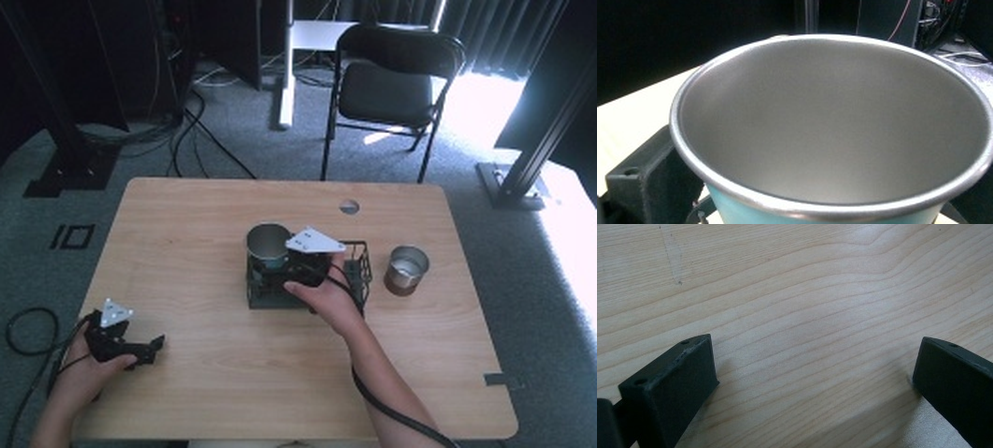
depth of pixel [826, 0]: 142.3 cm.
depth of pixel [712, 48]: 125.2 cm.
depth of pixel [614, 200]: 6.3 cm.
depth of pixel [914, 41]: 144.2 cm.
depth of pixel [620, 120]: 35.1 cm.
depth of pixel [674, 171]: 7.4 cm.
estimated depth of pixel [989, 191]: 7.3 cm.
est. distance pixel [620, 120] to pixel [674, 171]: 33.3 cm.
